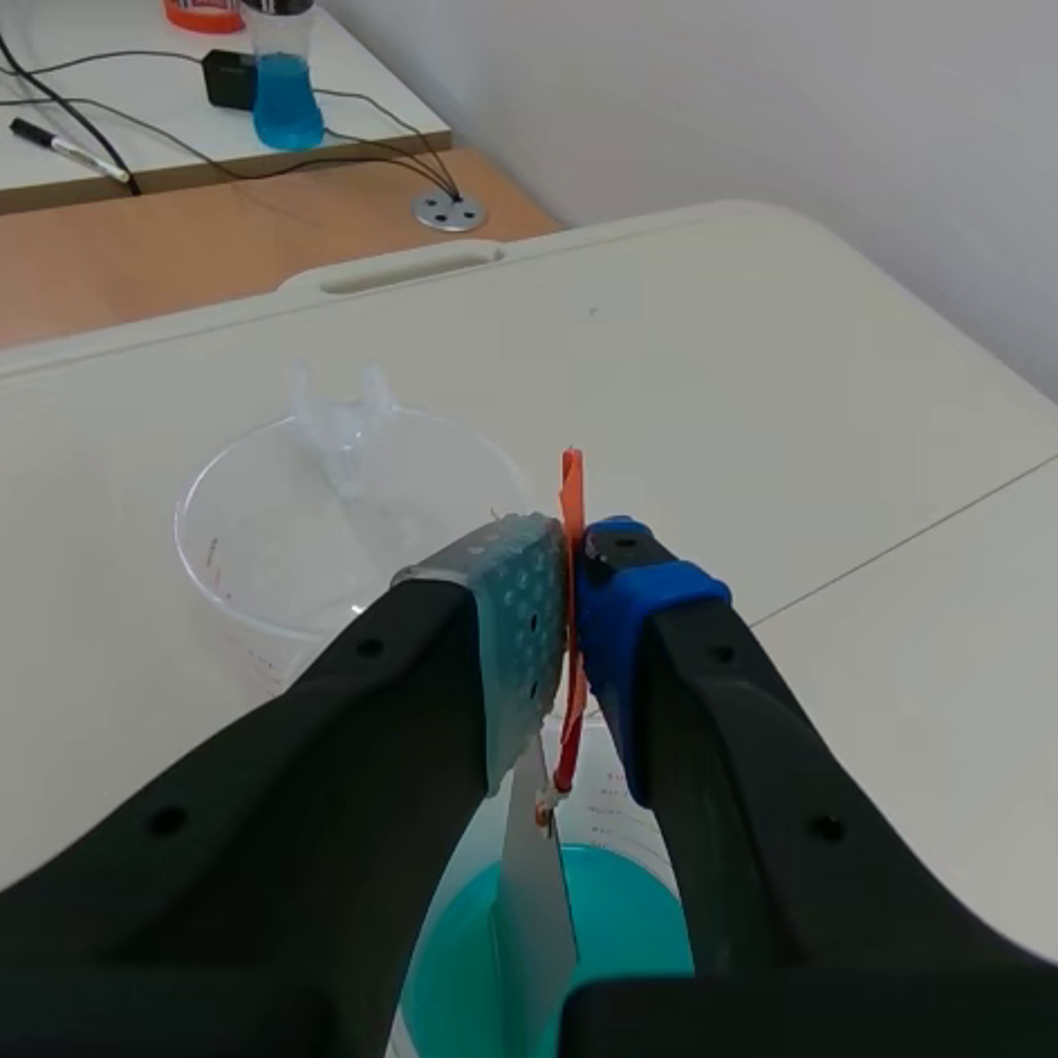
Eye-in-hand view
**Question:** how wide is the liquid at (288, 110), more than 26 mm? Write 1 for yes and 0 for no.
**Answer:** 1

**Question:** The liquid at (288, 110) — depth, in mm?
**Answer:** about 905 mm

